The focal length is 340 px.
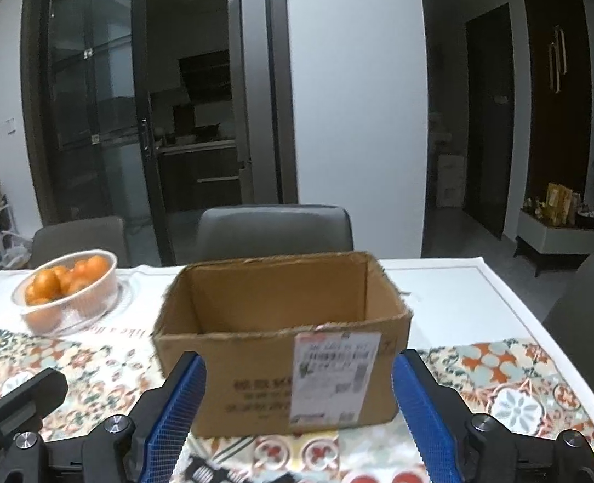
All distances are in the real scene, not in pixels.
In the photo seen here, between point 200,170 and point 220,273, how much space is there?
3232 millimetres

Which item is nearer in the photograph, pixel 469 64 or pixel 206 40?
pixel 469 64

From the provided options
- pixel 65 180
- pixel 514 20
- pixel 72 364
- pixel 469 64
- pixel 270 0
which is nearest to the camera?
pixel 72 364

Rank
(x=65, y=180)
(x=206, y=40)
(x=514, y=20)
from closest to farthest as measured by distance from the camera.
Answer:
(x=65, y=180) < (x=514, y=20) < (x=206, y=40)

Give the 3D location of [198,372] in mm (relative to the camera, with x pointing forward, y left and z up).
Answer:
(108, 35, -45)

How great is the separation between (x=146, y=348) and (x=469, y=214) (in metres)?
3.512

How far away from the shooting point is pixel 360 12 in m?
1.182

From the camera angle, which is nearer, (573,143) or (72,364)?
(72,364)

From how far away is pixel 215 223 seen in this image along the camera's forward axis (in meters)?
0.780

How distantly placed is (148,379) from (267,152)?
131.5cm

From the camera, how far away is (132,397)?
379 mm

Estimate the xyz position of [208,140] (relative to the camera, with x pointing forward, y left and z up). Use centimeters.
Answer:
(347.8, 95.6, 110.3)

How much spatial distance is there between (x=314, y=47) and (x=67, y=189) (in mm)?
1588

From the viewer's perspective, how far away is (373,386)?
0.301 metres

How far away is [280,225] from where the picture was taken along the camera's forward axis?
761mm

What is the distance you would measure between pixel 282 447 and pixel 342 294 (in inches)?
7.93

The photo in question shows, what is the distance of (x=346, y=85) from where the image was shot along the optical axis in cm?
131.3

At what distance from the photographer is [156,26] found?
2.944 m

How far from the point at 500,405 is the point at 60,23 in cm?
239.2

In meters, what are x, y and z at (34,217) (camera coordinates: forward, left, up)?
(1.615, 1.607, 0.180)

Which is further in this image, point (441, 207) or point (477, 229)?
point (441, 207)

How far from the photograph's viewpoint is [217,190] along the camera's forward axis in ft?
11.297

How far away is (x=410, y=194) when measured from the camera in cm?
147.2
